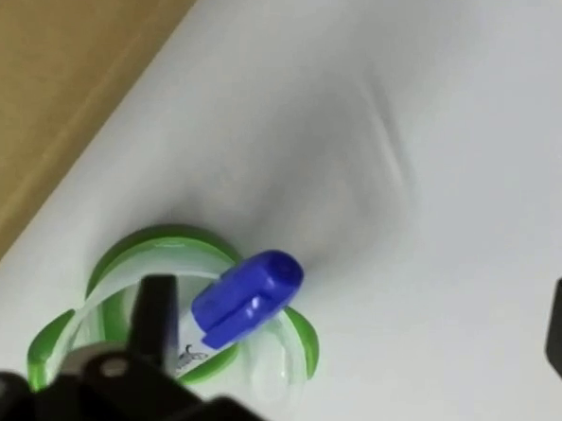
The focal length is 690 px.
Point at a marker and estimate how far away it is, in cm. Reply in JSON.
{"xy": [241, 303], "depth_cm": 20.5}
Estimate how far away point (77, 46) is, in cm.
19.2
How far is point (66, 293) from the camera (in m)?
0.305
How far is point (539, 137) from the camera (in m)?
0.309
